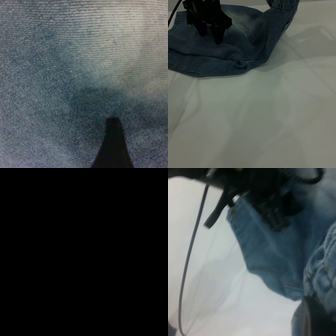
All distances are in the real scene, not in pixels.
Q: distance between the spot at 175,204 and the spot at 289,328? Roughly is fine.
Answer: The distance is about 48 centimeters.
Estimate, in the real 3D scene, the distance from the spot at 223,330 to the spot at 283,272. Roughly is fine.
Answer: Roughly 19 centimeters.
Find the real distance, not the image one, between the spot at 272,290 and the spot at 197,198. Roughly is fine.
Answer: roughly 33 centimeters
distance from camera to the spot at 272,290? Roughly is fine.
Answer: It's about 34 centimeters away.
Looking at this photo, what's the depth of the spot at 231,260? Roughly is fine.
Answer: The camera is 43 centimeters from the spot at 231,260.
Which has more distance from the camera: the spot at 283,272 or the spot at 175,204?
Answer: The spot at 175,204 is the more distant one.
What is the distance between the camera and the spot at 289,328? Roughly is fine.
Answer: 33 centimeters, roughly.
